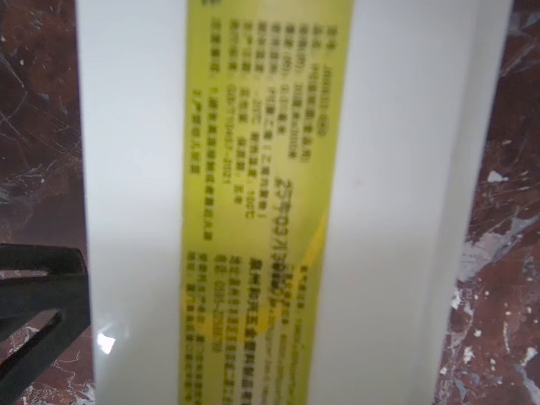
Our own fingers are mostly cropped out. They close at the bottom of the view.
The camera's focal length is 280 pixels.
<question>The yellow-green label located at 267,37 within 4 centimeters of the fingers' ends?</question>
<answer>Nope.</answer>
